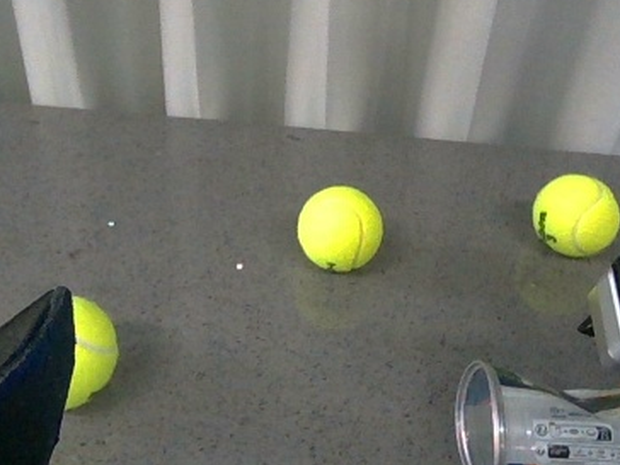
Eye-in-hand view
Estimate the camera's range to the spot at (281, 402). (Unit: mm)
442
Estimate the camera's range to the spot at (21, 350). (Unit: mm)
84
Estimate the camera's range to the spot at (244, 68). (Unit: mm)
727
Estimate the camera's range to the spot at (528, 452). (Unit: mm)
354
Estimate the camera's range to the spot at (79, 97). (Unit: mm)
751
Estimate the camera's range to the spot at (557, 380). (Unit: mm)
475
